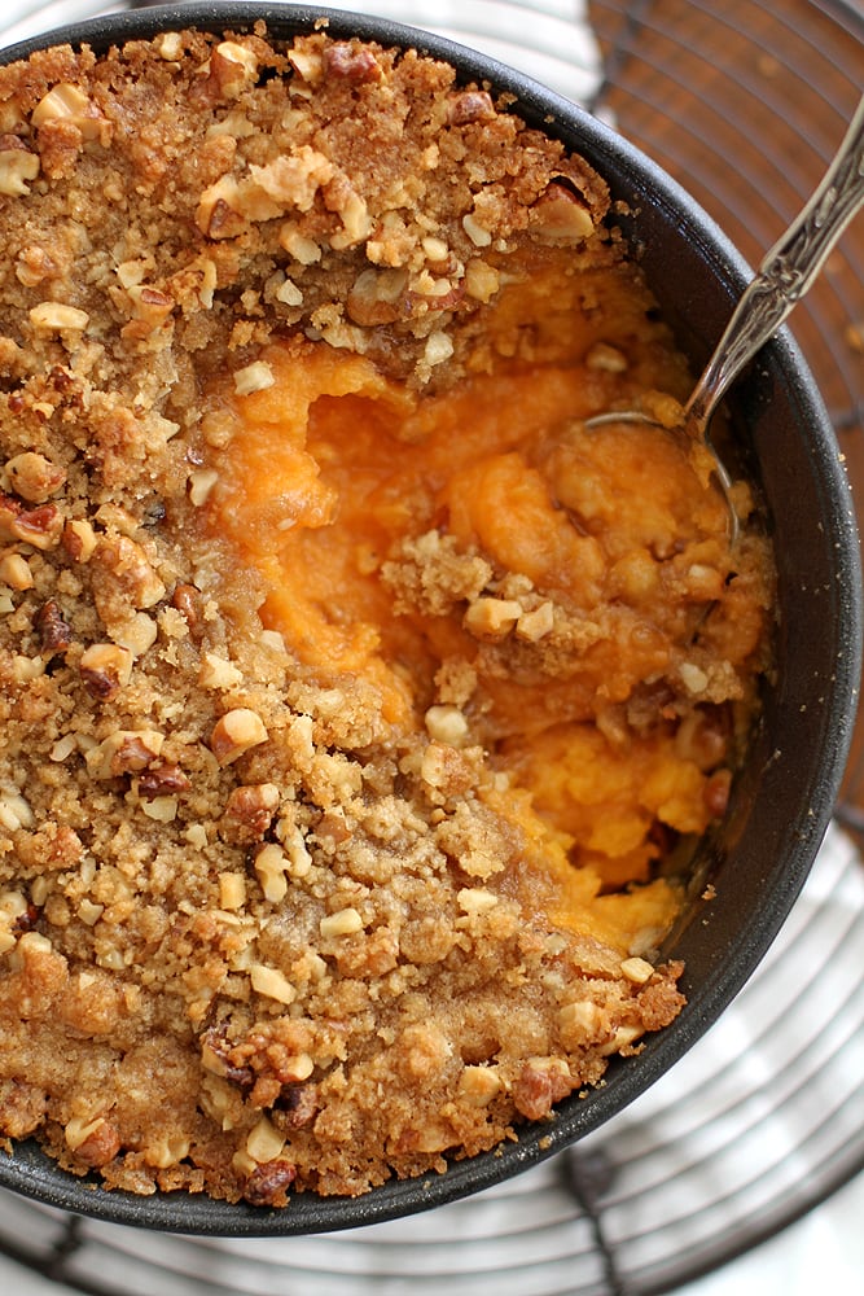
What depth does the camera see the walnut piece on topping at <71, 112> at?
a) 35 centimetres
b) 20 centimetres
a
